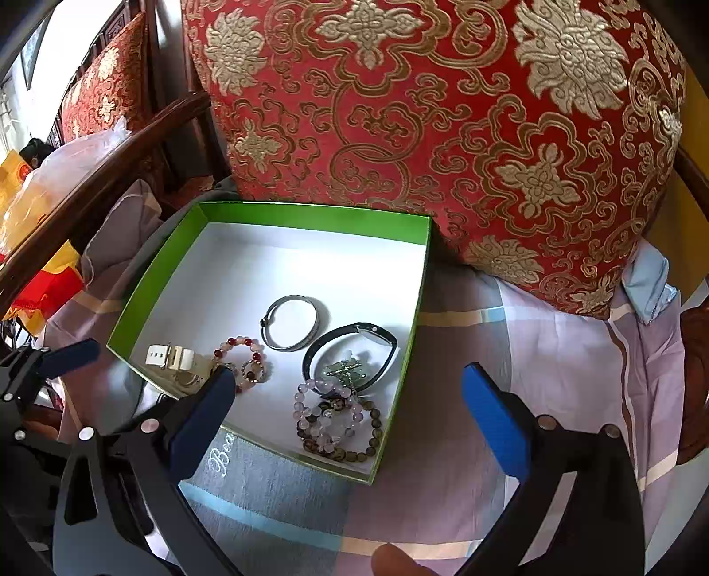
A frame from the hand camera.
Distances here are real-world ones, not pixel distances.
Between the point at (410, 136) and the point at (403, 66), the distance is 0.048 m.
Between the point at (435, 68) and the point at (162, 322), the distance is 0.344 m.
Between the point at (532, 235) and the point at (119, 280), the distance is 0.382 m.
The depth of the point at (435, 68) is 0.107 m.
